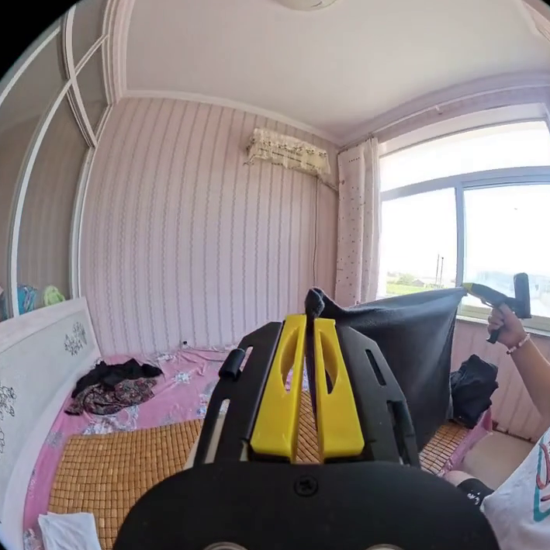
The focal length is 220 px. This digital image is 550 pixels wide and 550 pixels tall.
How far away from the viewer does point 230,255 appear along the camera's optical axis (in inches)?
102.41

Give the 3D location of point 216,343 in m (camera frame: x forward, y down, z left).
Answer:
(2.525, 0.793, 0.731)

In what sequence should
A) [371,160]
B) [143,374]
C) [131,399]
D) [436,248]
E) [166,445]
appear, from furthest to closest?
[371,160], [436,248], [143,374], [131,399], [166,445]

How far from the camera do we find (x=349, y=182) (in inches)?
120.72

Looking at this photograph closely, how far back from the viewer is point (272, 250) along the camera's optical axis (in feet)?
9.31

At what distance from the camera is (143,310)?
85.87 inches

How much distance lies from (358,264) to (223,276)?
1752mm

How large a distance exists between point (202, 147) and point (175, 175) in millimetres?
470

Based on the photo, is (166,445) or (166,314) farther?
(166,314)

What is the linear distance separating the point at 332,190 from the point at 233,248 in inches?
70.34

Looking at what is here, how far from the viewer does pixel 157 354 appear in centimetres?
211.6

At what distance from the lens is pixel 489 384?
734 mm

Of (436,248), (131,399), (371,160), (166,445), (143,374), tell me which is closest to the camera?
(166,445)

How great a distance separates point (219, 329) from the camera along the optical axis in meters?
2.56

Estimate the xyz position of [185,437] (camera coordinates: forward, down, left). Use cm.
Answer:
(89.7, 80.4, 51.5)

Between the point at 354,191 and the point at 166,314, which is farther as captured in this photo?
the point at 354,191

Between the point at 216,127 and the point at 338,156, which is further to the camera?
the point at 338,156

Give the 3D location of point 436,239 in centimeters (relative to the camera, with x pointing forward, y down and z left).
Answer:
(216.0, -51.2, -189.5)

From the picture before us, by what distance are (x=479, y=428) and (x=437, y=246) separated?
204.0cm

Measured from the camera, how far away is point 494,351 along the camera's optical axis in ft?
4.08

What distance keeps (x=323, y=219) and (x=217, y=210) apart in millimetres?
1525

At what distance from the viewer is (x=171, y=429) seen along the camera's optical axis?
95.1cm

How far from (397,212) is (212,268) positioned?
8.308ft
